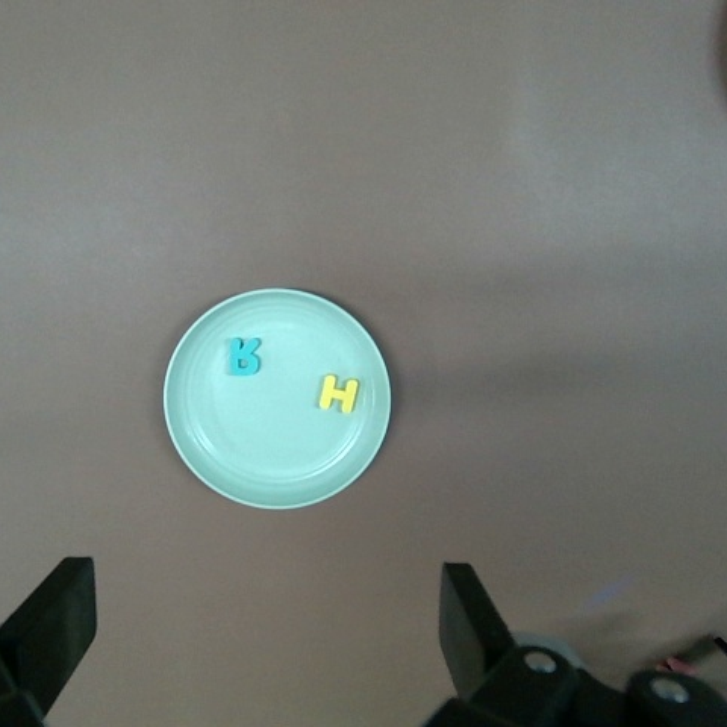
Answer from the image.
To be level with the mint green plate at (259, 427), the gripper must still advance 37.9 centimetres.
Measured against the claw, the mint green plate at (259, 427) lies left.
